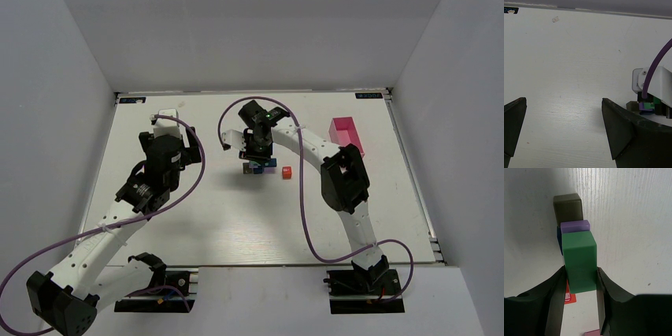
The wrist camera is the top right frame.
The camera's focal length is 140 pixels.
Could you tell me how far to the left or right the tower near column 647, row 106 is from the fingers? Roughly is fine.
That's 204 mm to the right.
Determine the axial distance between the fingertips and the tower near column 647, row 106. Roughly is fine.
95 mm from the fingertips.
